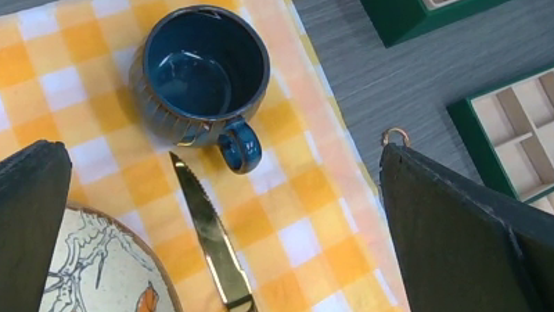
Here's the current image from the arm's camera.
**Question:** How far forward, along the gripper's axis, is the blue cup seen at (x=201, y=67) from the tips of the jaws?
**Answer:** 0.173 m more.

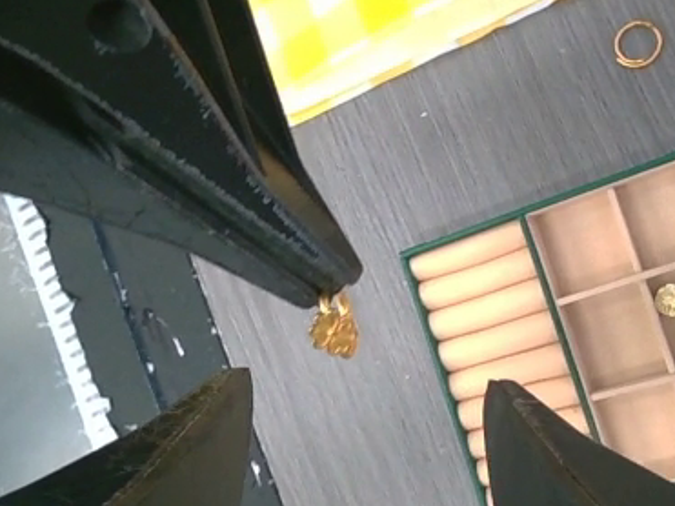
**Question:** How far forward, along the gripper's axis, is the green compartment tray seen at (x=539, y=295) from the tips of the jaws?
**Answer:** 0.149 m more.

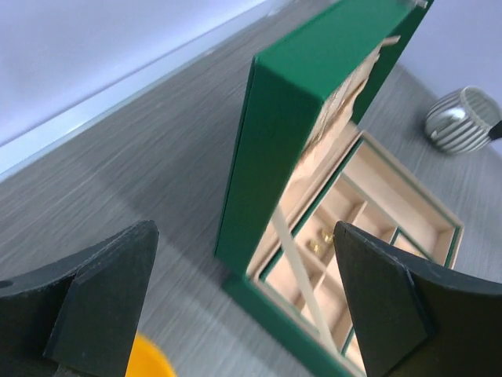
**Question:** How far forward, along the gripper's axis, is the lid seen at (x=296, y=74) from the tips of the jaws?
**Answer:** 0.019 m more.

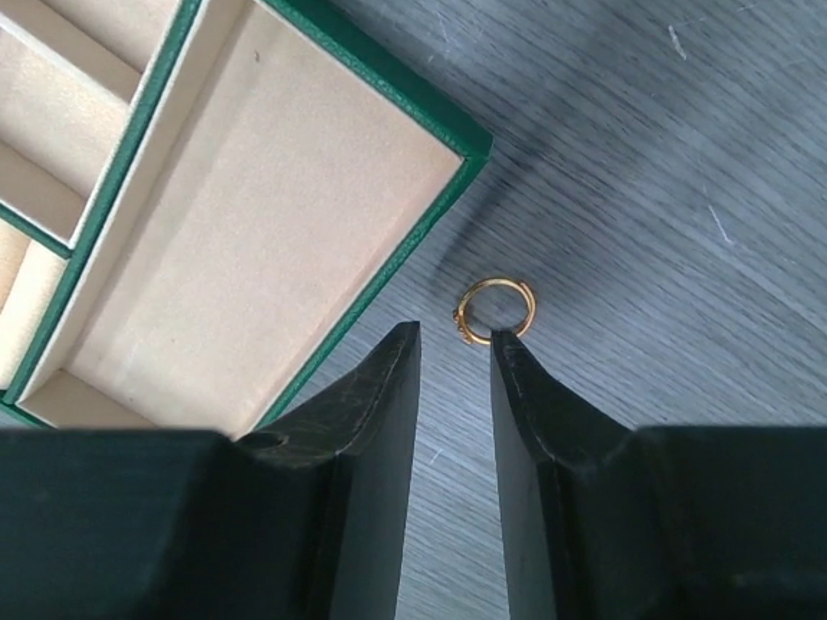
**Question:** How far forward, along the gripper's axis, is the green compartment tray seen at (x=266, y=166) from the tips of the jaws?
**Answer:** 0.034 m more.

